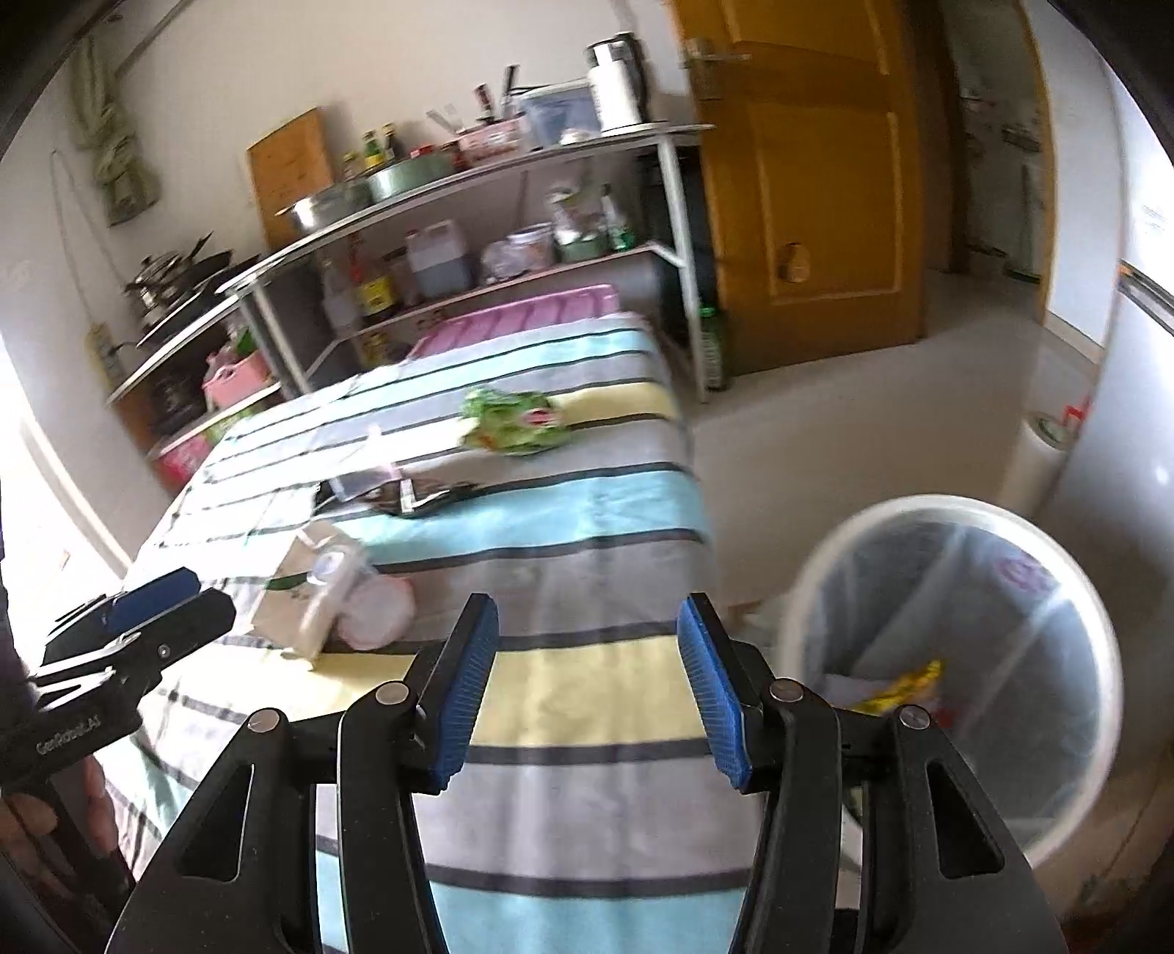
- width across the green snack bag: 38 mm
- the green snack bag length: 59 mm
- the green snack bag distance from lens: 273 mm
